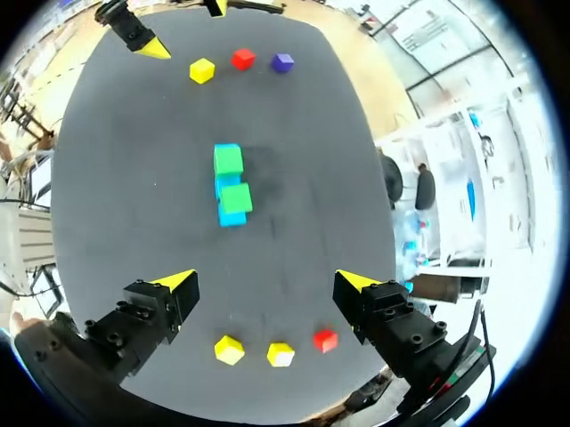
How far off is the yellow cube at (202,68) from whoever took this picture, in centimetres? 22.9 cm, roughly.
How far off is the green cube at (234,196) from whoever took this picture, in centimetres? 20.1 cm, roughly.
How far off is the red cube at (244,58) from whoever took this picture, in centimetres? 25.8 cm, roughly.
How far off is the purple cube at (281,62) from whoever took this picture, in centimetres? 28.9 cm, roughly.
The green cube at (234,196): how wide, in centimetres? Around 3.2 cm, I'd say.
